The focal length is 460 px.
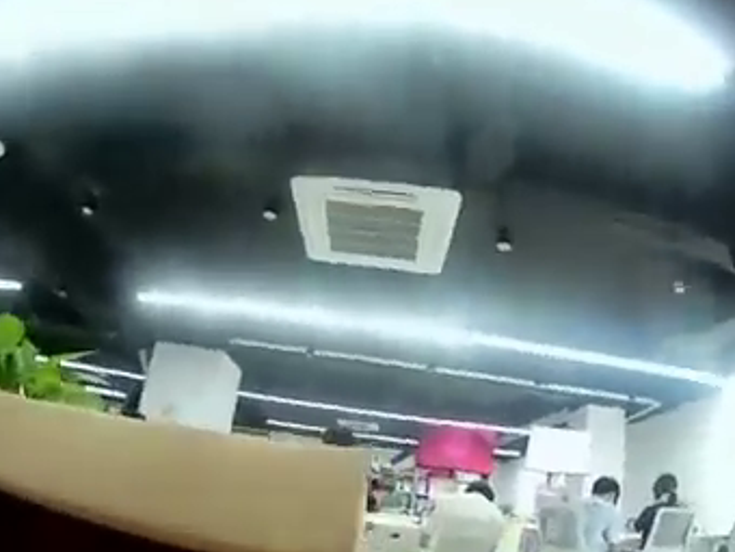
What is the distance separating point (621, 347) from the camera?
4135 mm

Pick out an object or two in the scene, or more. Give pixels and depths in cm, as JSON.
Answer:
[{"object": "lid", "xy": [130, 468], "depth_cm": 11.0}]

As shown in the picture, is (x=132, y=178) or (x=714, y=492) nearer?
(x=132, y=178)

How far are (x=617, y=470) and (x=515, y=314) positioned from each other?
325.5 cm

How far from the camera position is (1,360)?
54.2 cm

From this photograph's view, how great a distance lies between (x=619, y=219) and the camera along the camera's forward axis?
264.1 cm

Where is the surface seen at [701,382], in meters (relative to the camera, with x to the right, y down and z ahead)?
(4.133, 1.048, 4.391)

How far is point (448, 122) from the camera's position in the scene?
2266 mm

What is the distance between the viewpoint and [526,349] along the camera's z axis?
4.344m

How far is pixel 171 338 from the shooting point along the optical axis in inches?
198.35

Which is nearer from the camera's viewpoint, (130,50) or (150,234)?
(130,50)

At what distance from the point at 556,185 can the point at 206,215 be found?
230.5cm

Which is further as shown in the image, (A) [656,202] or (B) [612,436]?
(B) [612,436]

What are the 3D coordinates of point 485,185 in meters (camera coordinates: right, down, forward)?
(0.693, -0.553, 2.612)

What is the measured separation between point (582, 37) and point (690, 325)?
3170 mm

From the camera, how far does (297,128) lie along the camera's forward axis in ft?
7.814

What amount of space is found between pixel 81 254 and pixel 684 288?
5172mm

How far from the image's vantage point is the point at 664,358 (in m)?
4.218
